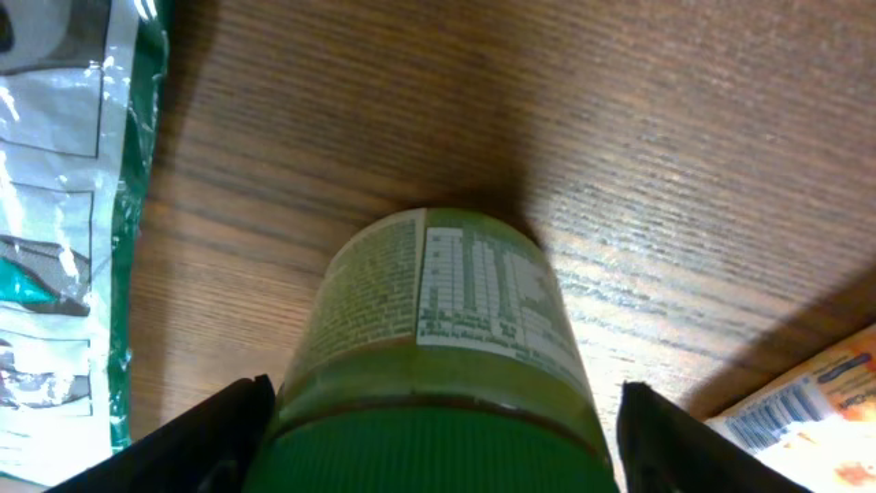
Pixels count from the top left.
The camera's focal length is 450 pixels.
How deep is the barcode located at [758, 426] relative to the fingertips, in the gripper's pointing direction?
3.1 cm

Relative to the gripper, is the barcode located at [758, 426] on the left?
No

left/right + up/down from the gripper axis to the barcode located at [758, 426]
Right 10.2 cm; down 3.9 cm

